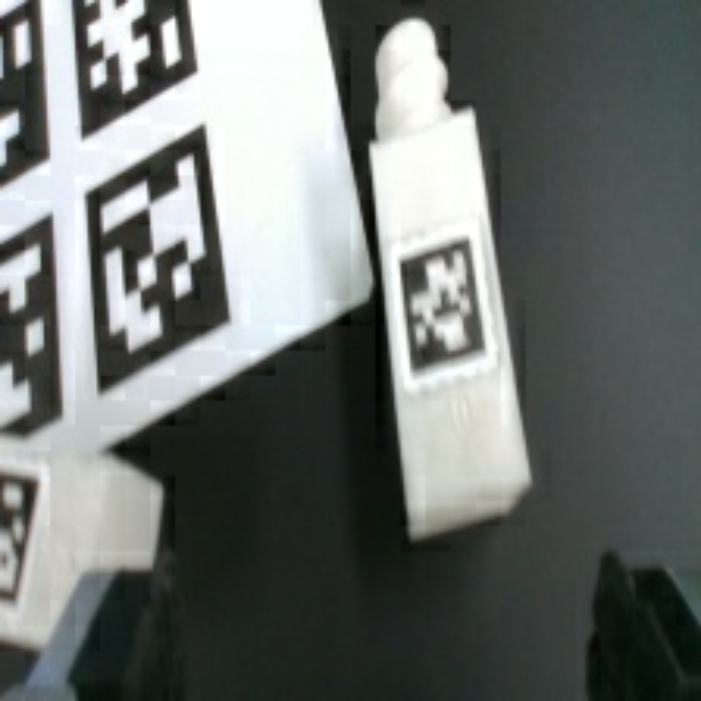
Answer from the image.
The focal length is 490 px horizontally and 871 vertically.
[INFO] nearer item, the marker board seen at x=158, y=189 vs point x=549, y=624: Point x=549, y=624.
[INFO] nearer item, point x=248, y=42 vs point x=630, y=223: Point x=630, y=223.
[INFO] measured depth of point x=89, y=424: 170 millimeters.
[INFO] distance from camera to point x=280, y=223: 176 millimeters.
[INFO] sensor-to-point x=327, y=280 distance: 170 millimeters.
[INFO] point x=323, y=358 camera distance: 165 millimeters.
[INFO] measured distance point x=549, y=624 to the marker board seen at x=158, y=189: 156 millimeters.
